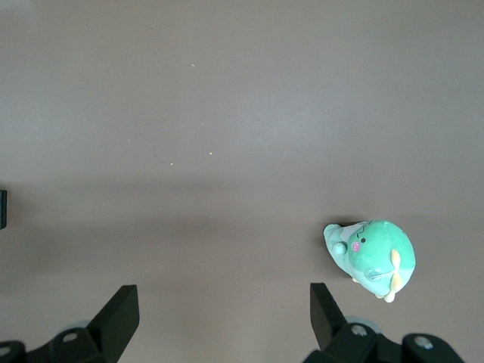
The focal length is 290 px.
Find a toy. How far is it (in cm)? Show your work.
Pixel: (373, 251)
Edge pixels: (351, 276), (389, 221)
Apparent size = sqrt((389 - 351)**2 + (276 - 221)**2) = 67 px
Physical size ~ 11.4 cm
Depth = focal length * physical size / apparent size = 290 * 11.4 / 67 = 49.3 cm
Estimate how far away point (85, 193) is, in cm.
60.8
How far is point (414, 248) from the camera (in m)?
0.633
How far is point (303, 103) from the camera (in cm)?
59.1
